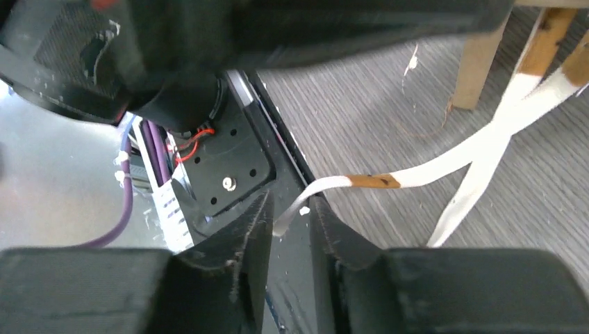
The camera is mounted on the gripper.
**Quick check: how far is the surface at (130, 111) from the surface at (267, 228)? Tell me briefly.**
It's about 0.146 m.

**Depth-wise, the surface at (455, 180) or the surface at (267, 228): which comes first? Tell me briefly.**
The surface at (267, 228) sits closer.

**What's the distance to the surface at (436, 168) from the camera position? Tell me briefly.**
That's 0.186 m.

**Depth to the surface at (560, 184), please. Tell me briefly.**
0.160 m from the camera.

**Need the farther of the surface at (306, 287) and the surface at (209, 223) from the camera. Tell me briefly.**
The surface at (209, 223) sits farther back.

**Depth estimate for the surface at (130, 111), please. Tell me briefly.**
Roughly 0.208 m.

